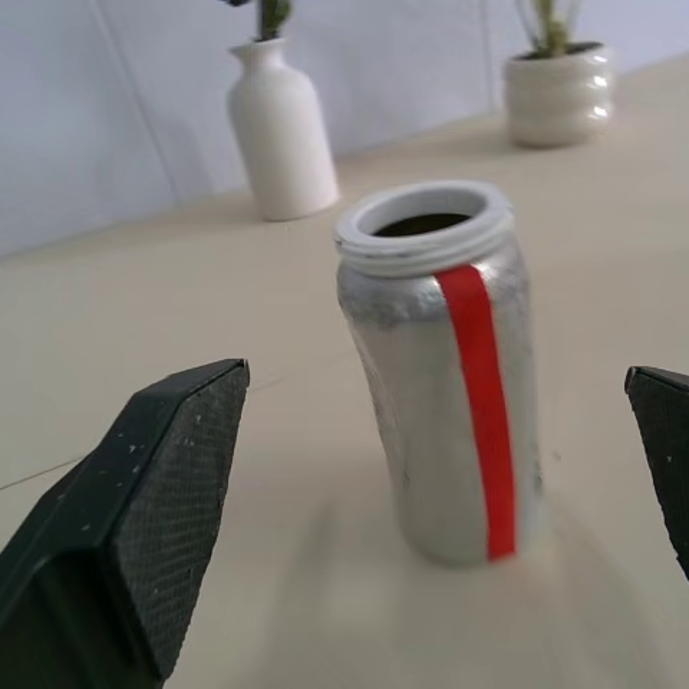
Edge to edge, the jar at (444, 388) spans 5 cm.
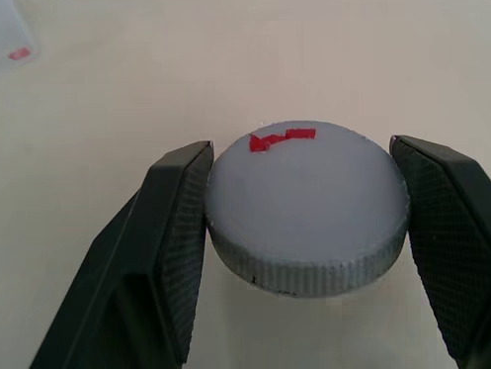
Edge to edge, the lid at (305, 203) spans 4 cm.
